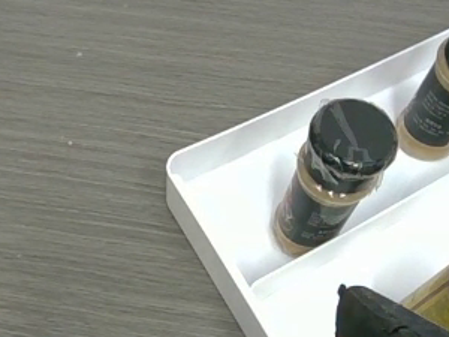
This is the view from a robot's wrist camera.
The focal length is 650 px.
- the black-capped jar near <350, 147> width: 4 cm
- estimated 3D distance, the black-capped jar near <350, 147> to the tray near <403, 237>: 12 cm
- closer: the black-capped jar near <350, 147> or the tray: the black-capped jar
